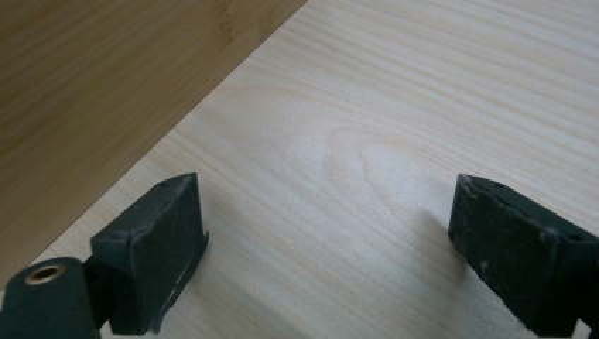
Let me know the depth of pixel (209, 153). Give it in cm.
About 11.6 centimetres.

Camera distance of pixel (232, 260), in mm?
About 97 millimetres.

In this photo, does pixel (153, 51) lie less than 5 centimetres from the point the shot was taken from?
No.

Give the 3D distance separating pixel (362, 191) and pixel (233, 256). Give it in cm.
About 4.9 centimetres.

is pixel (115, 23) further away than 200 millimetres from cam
No.

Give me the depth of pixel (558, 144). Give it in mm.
About 118 millimetres.

